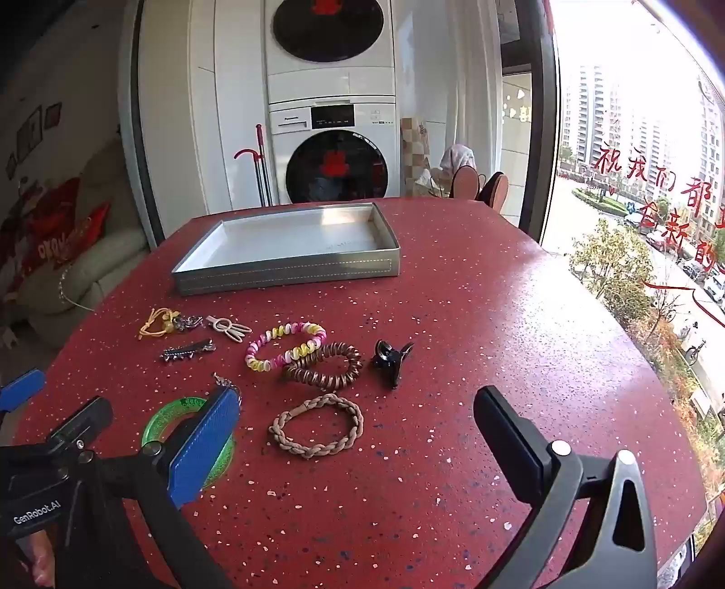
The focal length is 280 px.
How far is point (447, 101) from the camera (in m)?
1.021
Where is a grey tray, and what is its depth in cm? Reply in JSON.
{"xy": [328, 242], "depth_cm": 40.9}
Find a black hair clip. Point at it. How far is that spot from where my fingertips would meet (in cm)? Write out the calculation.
Where the fingertips would meet: at (357, 386), depth ≈ 12.9 cm
Black hair clip: at (389, 359), depth ≈ 20.2 cm
Forward = object depth − fingertip depth = 20.2 − 12.9 = 7.3 cm
Right of the fingertips ≈ 2.4 cm
Down from the fingertips ≈ 0.0 cm
Distance = √(forward² + right² + down²) = √(7.3² + 2.4² + 0.0²) = 7.7 cm
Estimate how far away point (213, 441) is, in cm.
8.1
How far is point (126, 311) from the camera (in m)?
0.305
